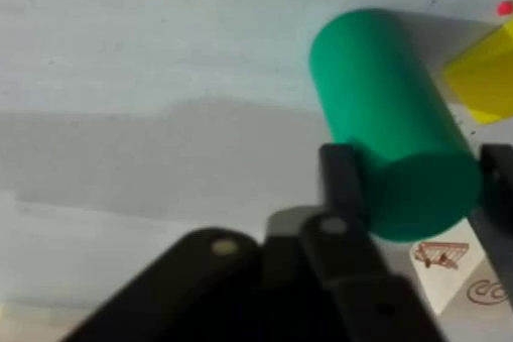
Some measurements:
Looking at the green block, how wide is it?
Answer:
1.0 inches
